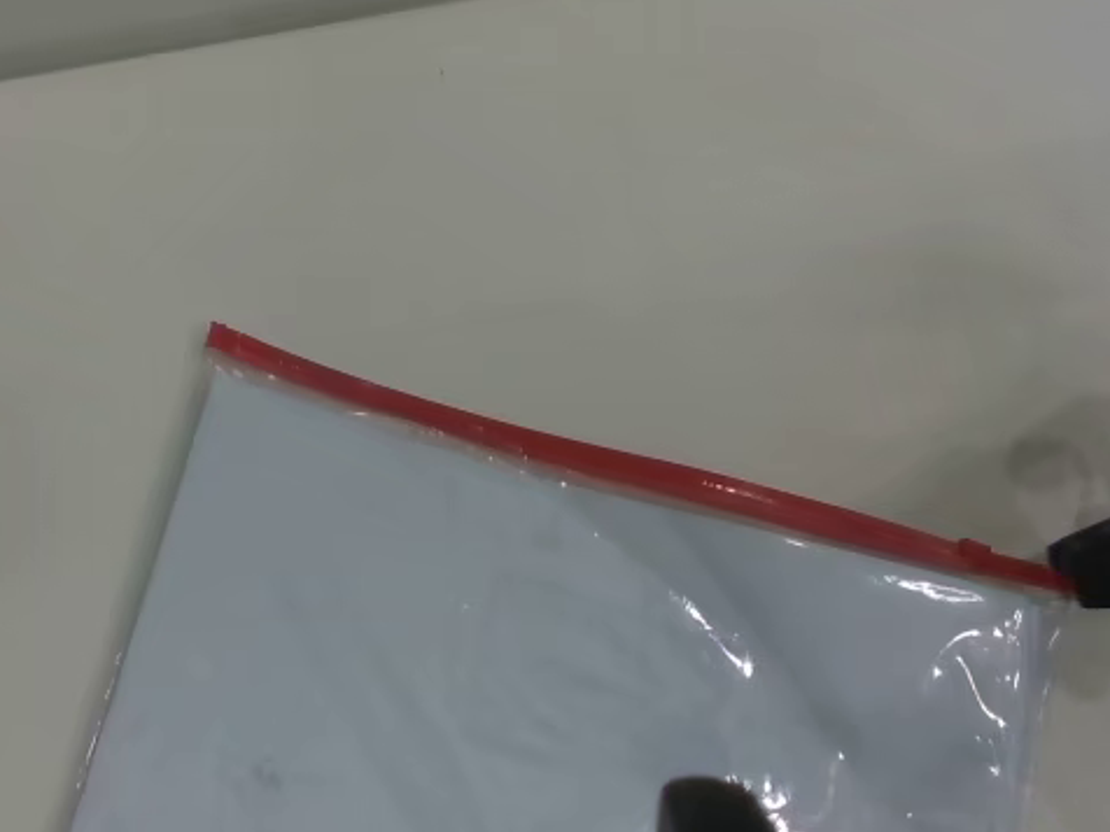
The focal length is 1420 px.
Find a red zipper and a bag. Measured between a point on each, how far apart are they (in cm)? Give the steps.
Red zipper: pixel (595, 457), depth ≈ 51.9 cm
Bag: pixel (434, 725), depth ≈ 46.4 cm
Difference in the image plane ≈ 10.9 cm
Depth difference = 51.9 - 46.4 = 5.5 cm
Distance = √(difference in the image plane² + depth difference²) = √(10.9² + 5.5²) = 12.2 cm
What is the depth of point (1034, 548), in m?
0.54
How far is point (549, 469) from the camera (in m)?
0.51
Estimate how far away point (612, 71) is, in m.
0.61
